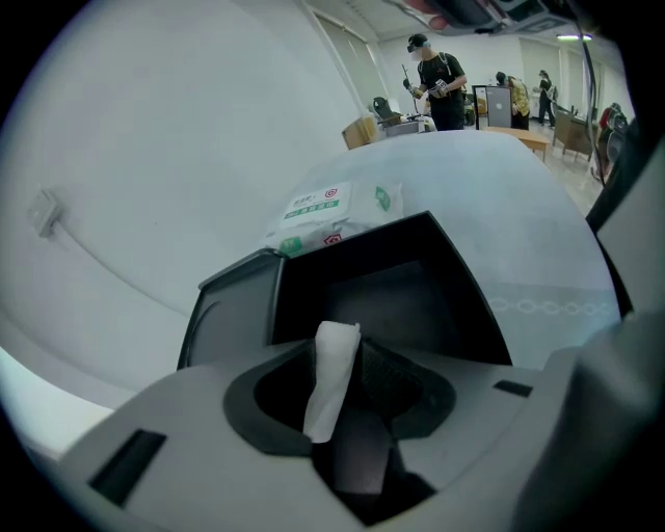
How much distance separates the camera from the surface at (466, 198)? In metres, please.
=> 0.158 m
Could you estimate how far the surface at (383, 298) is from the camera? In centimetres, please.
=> 13.6 cm
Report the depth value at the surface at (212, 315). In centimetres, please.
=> 13.1 cm
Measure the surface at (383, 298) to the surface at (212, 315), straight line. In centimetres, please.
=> 17.0 cm
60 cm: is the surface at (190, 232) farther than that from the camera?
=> nope
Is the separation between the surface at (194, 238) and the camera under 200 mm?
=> nope
